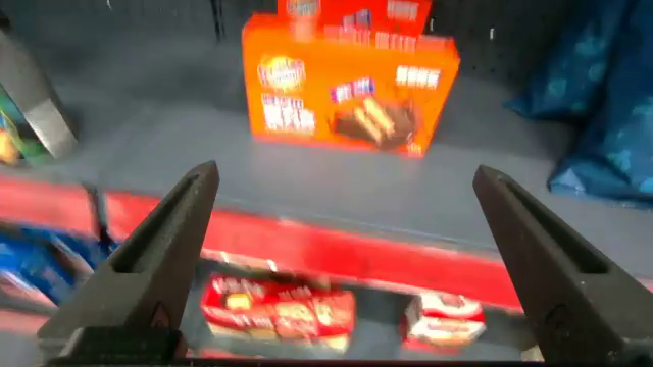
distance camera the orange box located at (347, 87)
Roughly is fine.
11 inches
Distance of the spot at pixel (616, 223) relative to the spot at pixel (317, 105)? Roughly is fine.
11 inches
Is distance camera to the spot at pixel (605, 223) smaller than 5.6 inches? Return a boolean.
False
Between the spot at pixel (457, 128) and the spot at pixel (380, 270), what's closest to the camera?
The spot at pixel (380, 270)
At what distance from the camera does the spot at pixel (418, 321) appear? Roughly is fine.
21 inches
